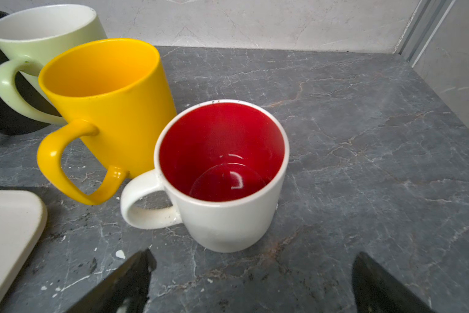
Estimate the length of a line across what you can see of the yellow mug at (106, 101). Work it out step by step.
Physical size ≈ 12.8 cm
Endpoints: (105, 200), (108, 39)
Size in pixels = √((108 − 105)² + (200 − 39)²) = 161 px
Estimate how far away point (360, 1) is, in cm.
37.4
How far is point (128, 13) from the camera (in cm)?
38.5
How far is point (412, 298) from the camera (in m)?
0.065
